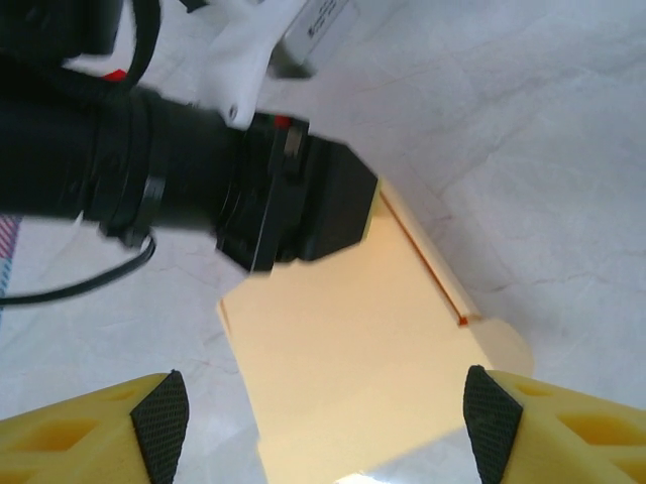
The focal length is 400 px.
(1) Is the folded strip at x=434, y=268 nearer the camera than the surface at x=290, y=332 is? (Y/N)
Solution: Y.
(2) Could you tell me how far apart the folded strip at x=434, y=268 and the surface at x=290, y=332 really are?
Solution: Roughly 3.9 inches.
(3) Depth of the surface at x=476, y=322 from the viewer?
Solution: Roughly 7.8 inches.
(4) Compute the depth of the surface at x=423, y=437 in camera coordinates.
Solution: Roughly 7.5 inches.
(5) How far is the surface at x=369, y=44 from me, looking through this camera?
Solution: Roughly 12.3 inches.
